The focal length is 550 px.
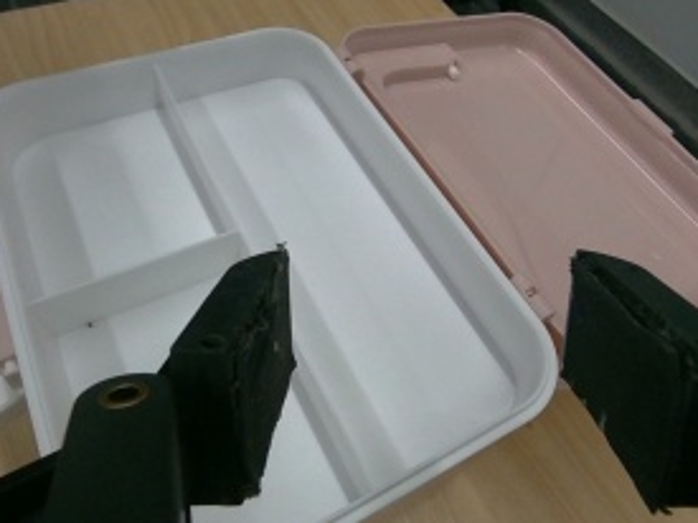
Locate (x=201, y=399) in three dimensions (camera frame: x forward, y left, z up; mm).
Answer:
(71, 18, -17)

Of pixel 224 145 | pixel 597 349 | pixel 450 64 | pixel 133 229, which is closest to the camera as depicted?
pixel 597 349

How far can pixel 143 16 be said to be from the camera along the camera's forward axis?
1.591 feet

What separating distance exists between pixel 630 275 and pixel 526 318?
0.375ft

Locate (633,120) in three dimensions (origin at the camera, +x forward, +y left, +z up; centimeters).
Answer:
(30.1, -16.1, 8.0)

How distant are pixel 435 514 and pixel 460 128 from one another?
0.20 m

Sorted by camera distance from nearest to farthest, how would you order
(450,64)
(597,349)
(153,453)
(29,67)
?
(153,453), (597,349), (450,64), (29,67)

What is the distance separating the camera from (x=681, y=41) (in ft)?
4.29

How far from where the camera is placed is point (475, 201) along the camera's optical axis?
27.2 cm

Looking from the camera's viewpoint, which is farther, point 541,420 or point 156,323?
point 541,420

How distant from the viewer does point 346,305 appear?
218mm

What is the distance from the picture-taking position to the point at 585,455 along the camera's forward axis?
11.62 inches

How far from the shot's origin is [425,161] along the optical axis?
259mm

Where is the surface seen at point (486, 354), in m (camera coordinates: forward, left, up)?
(0.208, -0.053, -0.035)

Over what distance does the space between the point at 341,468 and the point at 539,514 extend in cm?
14.9

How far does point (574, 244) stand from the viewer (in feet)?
0.87

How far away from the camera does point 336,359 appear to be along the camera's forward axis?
0.20 m

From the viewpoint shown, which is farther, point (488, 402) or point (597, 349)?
point (488, 402)

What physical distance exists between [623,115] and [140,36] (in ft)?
1.26

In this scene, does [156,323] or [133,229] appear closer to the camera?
[156,323]

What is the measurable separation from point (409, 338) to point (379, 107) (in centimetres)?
13.6

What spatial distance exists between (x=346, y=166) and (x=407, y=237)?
0.05 m

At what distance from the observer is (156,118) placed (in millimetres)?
268
